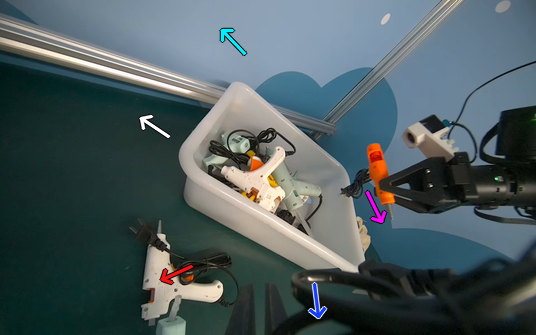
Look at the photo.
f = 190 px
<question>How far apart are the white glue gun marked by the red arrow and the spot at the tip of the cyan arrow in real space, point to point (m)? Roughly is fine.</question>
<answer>0.43 metres</answer>
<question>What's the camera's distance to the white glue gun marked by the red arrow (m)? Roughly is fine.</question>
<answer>0.25 metres</answer>
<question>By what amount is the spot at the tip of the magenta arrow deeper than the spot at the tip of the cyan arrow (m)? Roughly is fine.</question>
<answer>0.33 metres</answer>
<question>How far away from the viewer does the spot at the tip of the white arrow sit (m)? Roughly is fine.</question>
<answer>0.37 metres</answer>
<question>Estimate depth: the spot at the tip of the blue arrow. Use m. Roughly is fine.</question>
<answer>0.06 metres</answer>
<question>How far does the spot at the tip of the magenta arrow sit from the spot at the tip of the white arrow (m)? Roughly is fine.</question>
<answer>0.81 metres</answer>
